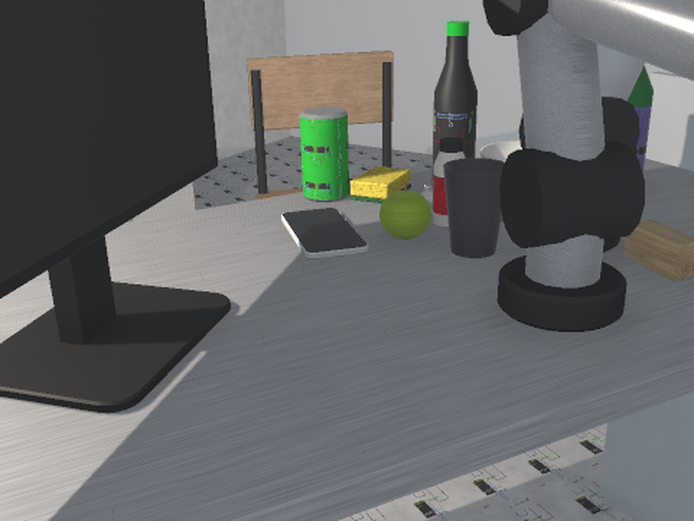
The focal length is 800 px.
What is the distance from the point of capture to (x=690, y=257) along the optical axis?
0.83 metres

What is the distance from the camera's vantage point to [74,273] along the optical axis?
0.68 meters

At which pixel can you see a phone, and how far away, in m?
(323, 234), 0.965 m

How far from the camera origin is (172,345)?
698mm

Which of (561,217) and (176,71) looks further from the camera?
(176,71)

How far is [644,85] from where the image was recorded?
109.4cm

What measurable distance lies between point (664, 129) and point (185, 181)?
0.95m

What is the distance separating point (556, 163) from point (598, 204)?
0.165 ft

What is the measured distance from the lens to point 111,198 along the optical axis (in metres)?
0.71

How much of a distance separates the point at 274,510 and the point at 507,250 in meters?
0.51

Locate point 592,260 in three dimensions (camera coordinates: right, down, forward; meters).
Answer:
(0.223, 0.000, 0.733)

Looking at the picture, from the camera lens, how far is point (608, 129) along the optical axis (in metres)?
0.86

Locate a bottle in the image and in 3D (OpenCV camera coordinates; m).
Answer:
(456,93), at (0.148, -0.227, 1.088)

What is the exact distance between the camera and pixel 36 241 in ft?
2.00

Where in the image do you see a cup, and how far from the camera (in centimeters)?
[473, 205], 87.5 centimeters

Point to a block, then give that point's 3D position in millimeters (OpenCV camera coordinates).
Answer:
(664, 250), at (329, -10, 838)

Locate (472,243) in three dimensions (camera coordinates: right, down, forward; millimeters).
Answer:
(140, -19, 896)

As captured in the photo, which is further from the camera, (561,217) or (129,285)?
(129,285)

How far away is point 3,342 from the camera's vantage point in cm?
70.9

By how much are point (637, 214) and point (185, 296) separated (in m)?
0.43
